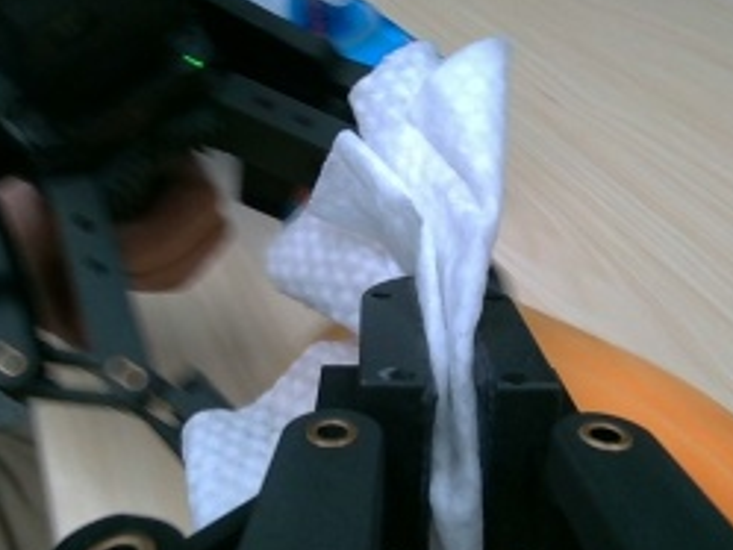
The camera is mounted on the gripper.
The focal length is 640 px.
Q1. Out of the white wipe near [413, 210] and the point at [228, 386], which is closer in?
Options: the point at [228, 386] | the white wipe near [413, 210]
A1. the white wipe near [413, 210]

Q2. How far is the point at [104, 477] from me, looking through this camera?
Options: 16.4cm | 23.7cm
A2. 23.7cm

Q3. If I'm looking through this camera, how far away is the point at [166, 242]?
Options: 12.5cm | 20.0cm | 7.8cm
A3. 20.0cm

